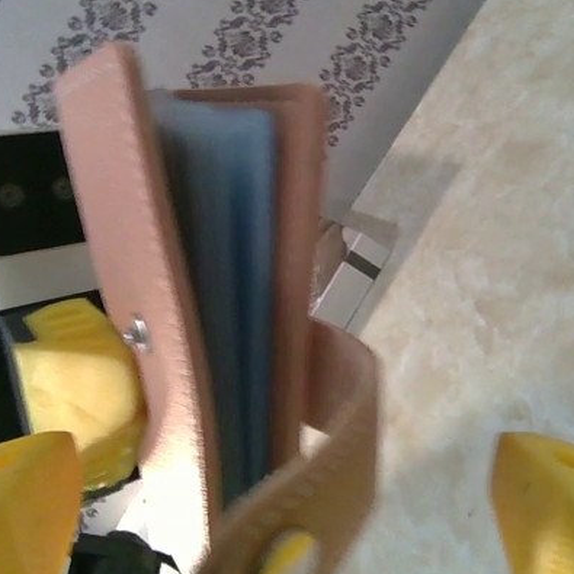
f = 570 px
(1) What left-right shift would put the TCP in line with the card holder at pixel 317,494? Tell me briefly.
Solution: 0.3 centimeters to the right or so.
